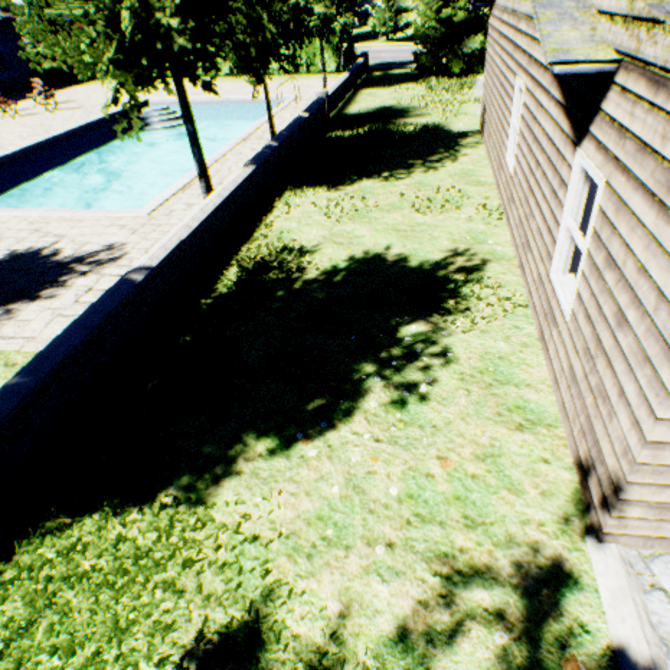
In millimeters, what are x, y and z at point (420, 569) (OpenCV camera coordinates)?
(761, 2040, 3941)

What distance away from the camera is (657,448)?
309 centimetres

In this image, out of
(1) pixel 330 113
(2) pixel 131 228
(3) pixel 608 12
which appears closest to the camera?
(3) pixel 608 12

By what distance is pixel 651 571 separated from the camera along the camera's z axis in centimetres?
367

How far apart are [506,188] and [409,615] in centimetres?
848

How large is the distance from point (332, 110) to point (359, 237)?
39.6 ft

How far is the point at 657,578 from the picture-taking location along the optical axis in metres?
3.62

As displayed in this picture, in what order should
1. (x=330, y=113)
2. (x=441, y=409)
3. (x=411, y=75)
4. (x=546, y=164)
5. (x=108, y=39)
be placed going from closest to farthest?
1. (x=441, y=409)
2. (x=546, y=164)
3. (x=108, y=39)
4. (x=330, y=113)
5. (x=411, y=75)

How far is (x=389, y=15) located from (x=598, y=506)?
4633 centimetres

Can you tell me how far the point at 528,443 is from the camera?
4.88 meters

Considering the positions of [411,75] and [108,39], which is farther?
[411,75]

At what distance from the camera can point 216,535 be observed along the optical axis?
441 cm

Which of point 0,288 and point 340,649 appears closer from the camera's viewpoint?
point 340,649

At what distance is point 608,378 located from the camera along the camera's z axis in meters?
3.76

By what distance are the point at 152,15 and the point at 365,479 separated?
8.82 m

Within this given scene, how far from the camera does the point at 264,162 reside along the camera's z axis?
11.8 metres

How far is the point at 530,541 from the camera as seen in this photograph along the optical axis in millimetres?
4015

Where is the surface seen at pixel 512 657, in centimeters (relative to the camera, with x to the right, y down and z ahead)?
(135, 242, 334)

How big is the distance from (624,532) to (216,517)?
12.2ft

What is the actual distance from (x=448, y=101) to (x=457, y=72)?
18.4 feet

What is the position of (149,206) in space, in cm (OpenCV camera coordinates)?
(-438, -308, 1157)

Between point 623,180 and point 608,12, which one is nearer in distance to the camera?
point 623,180

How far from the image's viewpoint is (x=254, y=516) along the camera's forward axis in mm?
4553
